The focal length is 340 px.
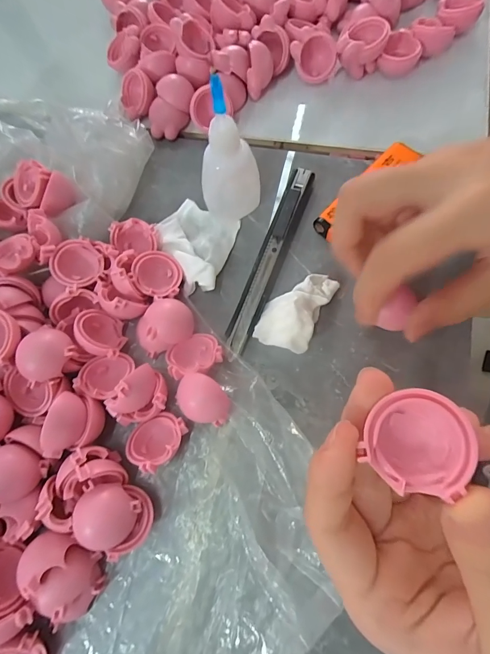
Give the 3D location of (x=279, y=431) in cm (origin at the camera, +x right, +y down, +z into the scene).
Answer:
(1.8, 5.4, 17.5)

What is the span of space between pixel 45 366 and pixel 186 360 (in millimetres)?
73

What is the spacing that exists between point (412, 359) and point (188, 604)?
172 mm

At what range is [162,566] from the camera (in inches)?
6.78

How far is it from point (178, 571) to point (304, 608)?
0.206 ft

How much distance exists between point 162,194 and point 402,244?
0.170 m

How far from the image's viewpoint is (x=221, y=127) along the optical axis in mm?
172

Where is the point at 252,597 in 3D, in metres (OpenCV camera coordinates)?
(0.004, 0.130, 0.163)

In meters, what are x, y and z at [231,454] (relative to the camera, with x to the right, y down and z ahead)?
(-0.008, 0.070, 0.187)

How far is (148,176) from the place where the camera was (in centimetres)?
24.5

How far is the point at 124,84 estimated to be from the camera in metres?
0.253

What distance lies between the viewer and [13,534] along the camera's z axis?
16.1cm

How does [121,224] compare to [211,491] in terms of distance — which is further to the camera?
[121,224]

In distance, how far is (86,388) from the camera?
18.6cm

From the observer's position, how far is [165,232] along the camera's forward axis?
21.7 cm

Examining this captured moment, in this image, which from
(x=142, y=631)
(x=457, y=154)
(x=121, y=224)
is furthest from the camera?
(x=121, y=224)

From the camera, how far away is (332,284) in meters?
0.205

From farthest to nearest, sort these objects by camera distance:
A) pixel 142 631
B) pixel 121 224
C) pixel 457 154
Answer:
pixel 121 224
pixel 142 631
pixel 457 154

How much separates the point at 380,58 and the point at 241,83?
99 millimetres

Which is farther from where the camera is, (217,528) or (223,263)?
(223,263)

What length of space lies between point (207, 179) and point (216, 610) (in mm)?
228

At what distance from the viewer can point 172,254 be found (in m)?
0.214
